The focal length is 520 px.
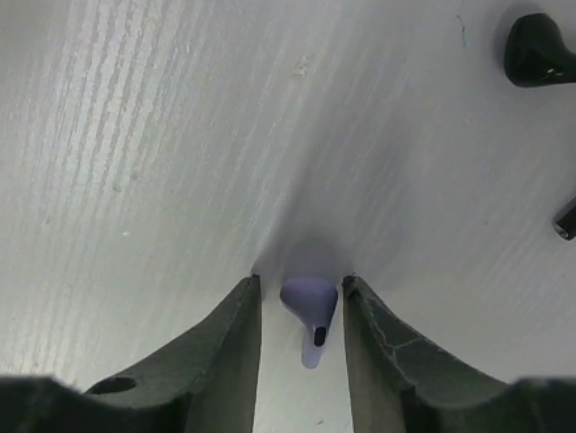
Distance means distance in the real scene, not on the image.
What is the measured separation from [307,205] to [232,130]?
28mm

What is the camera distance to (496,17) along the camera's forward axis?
120mm

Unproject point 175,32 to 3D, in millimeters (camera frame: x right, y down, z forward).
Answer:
(-27, -44, 124)

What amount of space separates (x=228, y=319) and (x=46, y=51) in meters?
0.08

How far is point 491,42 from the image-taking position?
0.12 meters

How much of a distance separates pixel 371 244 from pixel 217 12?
0.237 ft

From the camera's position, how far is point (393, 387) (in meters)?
0.07

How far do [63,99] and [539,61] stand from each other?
0.376ft

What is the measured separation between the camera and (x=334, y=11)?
4.75 inches

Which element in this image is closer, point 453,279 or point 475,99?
point 475,99

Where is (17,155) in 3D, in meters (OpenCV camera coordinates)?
(-0.071, -0.016, 0.138)

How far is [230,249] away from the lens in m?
0.15

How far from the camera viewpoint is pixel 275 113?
0.429 ft

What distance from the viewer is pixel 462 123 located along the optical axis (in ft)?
0.43

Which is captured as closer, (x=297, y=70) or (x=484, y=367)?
(x=297, y=70)

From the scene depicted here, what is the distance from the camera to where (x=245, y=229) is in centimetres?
14.4

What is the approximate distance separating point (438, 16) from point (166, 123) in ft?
0.23

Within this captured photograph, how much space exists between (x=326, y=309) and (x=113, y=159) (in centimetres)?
7.0

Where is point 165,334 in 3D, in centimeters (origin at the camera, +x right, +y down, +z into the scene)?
(-3.8, 3.7, 15.9)

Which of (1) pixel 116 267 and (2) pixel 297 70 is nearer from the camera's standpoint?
(2) pixel 297 70

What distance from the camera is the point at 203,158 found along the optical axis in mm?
136
